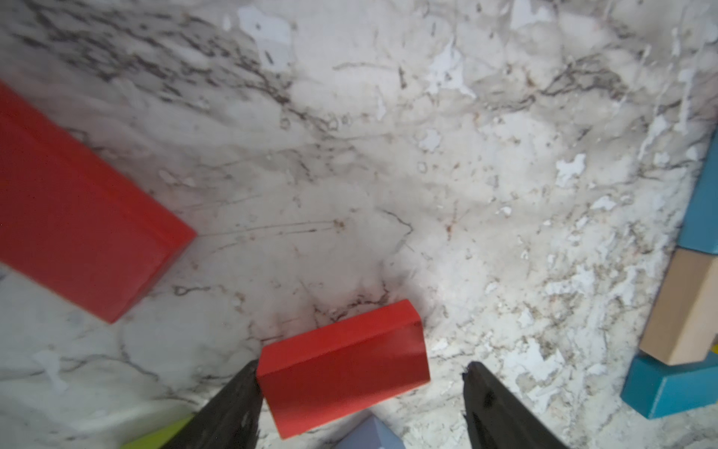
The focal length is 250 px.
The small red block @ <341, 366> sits 1.1 centimetres from the gripper's fingertips.
